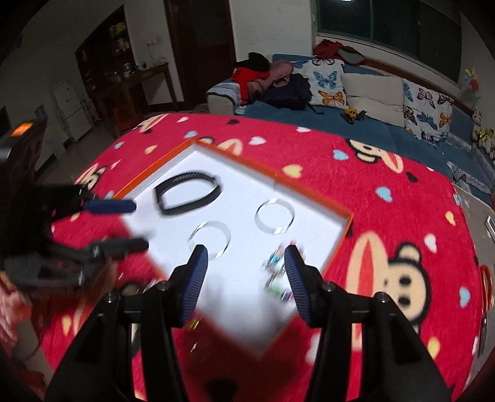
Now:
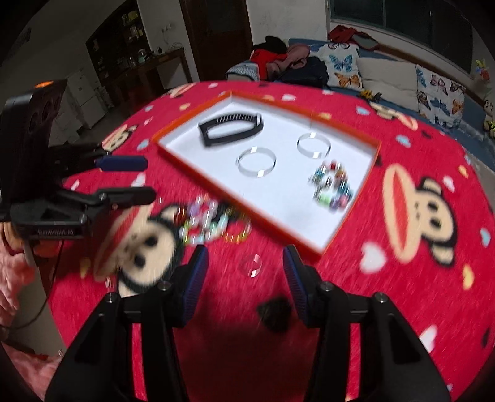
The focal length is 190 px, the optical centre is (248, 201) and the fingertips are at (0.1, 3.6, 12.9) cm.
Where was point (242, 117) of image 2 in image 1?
[201, 176]
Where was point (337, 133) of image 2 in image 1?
[304, 199]
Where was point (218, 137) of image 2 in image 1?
[171, 208]
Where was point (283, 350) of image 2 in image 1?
out of view
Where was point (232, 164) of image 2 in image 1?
[185, 242]
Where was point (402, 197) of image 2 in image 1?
[370, 275]
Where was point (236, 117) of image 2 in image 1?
[196, 176]
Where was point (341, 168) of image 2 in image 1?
[299, 252]
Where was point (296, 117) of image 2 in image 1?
[259, 176]
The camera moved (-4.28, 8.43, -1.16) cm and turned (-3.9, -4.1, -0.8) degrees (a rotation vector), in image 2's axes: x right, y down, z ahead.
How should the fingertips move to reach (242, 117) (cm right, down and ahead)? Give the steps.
In image 1: (201, 176)
Lens distortion: too large to triangulate
Depth by eye: about 30.5 cm
Right of the camera: about -1.1 cm
Down from the camera: about -14.6 cm
From the fingertips = (right, down, depth) - fingertips = (-1.1, -14.6, 30.5) - (0.1, 3.6, 12.9) = (-1.2, -18.2, 17.6) cm
If I closed now, would that point be between the fingertips? no
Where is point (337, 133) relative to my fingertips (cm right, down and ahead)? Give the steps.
In image 1: (304, 199)
Lens distortion: too large to triangulate
Depth by eye: about 25.0 cm
Right of the camera: about 13.4 cm
Down from the camera: about -10.3 cm
From the fingertips = (right, down, depth) - fingertips = (13.4, -10.3, 25.0) - (0.1, 3.6, 12.9) = (13.3, -13.9, 12.1) cm
If I closed now, would that point be between the fingertips? no
